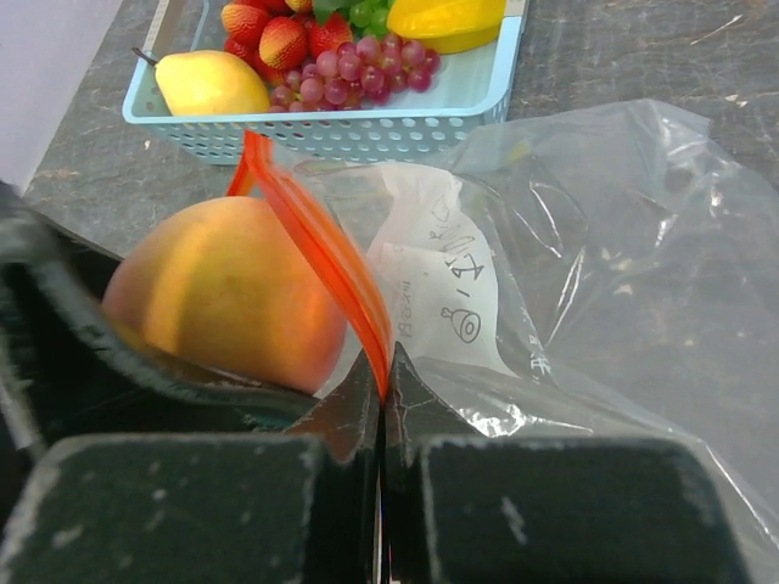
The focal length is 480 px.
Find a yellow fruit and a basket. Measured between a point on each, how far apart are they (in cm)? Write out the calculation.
Yellow fruit: at (201, 82), depth ≈ 36.3 cm
Basket: at (418, 124), depth ≈ 28.7 cm
Gap in the image plane ≈ 17.3 cm
Depth gap = 36.3 − 28.7 = 7.6 cm
Straight-line distance = √(gap in the image plane² + depth gap²) = √(17.3² + 7.6²) = 18.9 cm
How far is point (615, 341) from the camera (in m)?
0.285
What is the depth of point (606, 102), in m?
0.327
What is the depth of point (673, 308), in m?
0.280
